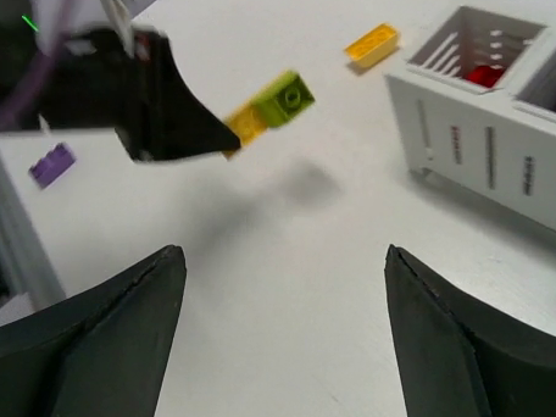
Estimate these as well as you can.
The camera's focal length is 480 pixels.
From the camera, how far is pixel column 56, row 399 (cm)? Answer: 7.6
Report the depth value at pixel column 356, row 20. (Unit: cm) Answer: 63.6
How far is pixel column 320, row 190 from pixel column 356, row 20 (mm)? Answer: 277
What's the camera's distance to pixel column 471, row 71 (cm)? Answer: 43.1
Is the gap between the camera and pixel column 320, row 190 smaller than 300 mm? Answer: no
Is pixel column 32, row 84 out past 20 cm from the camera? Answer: yes
